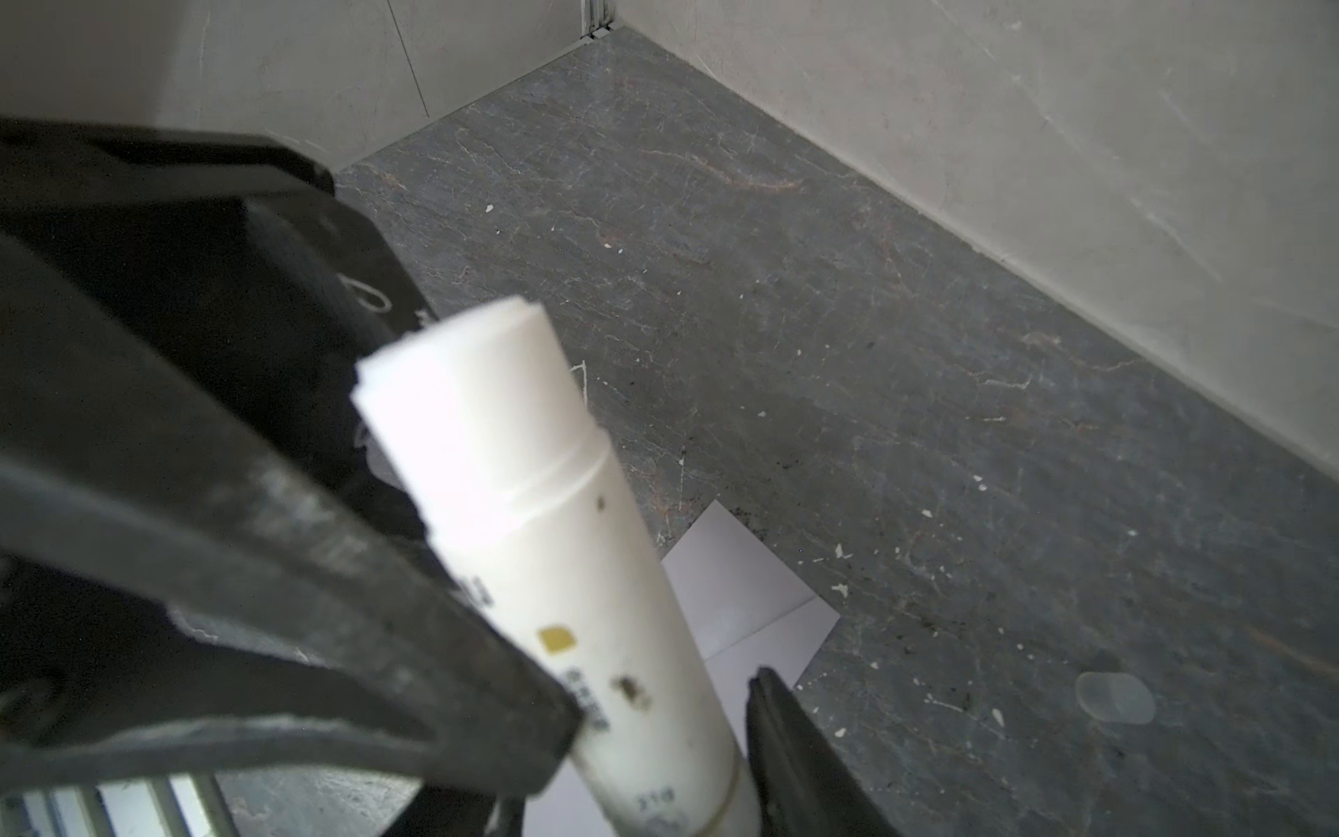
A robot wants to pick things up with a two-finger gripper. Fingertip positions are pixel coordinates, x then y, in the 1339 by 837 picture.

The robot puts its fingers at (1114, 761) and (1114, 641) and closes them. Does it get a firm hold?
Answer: Yes

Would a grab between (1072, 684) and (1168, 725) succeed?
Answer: Yes

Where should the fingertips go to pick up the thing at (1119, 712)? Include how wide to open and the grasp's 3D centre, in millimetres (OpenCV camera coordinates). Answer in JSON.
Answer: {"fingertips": [[1099, 745], [1127, 653]], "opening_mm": 62, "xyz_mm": [299, 164, 295]}

